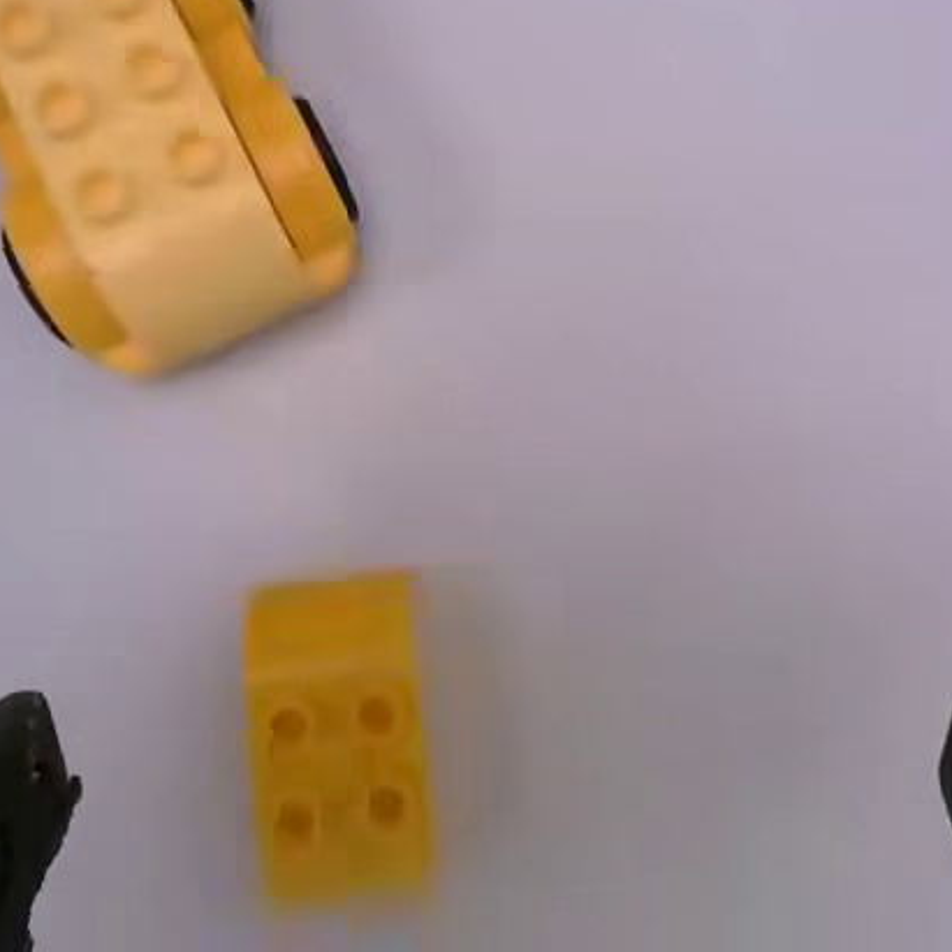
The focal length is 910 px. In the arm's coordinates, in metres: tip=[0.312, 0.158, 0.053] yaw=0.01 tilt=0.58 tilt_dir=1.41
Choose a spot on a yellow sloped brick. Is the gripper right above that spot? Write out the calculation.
Yellow sloped brick: pixel (339, 744)
Spot straight below the gripper: (458, 632)
Gap right in the picture ≈ -0.022 m
Gap up in the picture ≈ -0.017 m
Picture right, in the arm's axes = (cos(yaw), sin(yaw)) = (cos(0.01), sin(0.01)) = (1.000, 0.010)
Picture up, in the arm's axes = (-sin(yaw), cos(yaw)) = (-0.010, 1.000)
Move = gap right × picture right + gap up × picture up = -0.022 × (1.000, 0.010) + (-0.017) × (-0.010, 1.000) = (-0.022, -0.017) m
Goal = tip + move = (0.312, 0.158) + (-0.022, -0.017) = (0.290, 0.141) m
Length of the move = √((-0.022)² + (-0.017)²) = 0.028 m
Lined up (within 0.02 m)? 0.028 ≥ 0.02, so no
